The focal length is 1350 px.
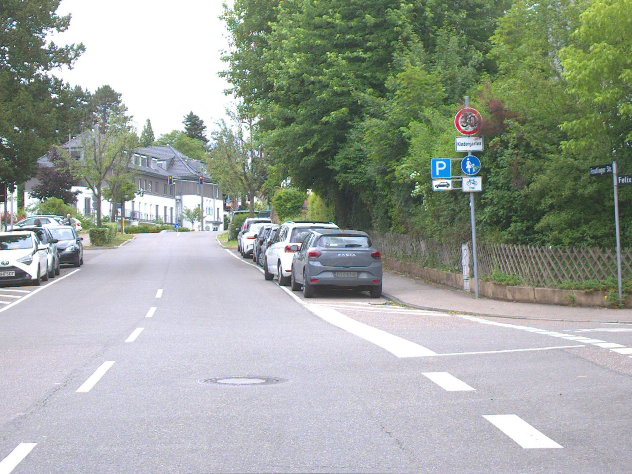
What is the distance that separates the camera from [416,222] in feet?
128

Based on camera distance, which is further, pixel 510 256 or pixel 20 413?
pixel 510 256

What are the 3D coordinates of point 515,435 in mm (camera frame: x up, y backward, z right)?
(-1370, -9433, 1386)

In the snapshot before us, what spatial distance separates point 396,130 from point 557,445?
1118 inches

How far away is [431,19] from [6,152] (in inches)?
587

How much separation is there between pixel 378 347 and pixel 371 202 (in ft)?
104

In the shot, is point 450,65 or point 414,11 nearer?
point 450,65

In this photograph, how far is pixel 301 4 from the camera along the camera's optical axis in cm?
4693

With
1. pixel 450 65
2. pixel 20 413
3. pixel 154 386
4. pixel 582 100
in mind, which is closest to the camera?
pixel 20 413

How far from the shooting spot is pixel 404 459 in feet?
28.1

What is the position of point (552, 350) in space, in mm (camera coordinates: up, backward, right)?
(-1275, -15386, 2680)

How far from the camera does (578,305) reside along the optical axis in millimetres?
25838

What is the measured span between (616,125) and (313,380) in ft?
47.2

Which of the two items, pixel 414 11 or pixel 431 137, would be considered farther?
pixel 414 11

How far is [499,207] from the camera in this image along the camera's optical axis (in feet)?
95.6

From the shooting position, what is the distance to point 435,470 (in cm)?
819

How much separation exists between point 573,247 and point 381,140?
11.2m

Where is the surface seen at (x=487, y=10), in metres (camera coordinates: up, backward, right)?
(7.19, -43.24, 5.46)

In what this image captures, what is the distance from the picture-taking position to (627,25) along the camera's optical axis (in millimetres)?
24345

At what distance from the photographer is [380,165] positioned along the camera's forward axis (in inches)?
1510

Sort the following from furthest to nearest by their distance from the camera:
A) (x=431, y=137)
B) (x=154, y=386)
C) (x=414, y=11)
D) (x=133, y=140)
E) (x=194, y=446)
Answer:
1. (x=133, y=140)
2. (x=414, y=11)
3. (x=431, y=137)
4. (x=154, y=386)
5. (x=194, y=446)

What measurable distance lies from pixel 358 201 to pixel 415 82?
16195 mm

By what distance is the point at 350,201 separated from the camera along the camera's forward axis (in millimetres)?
54331
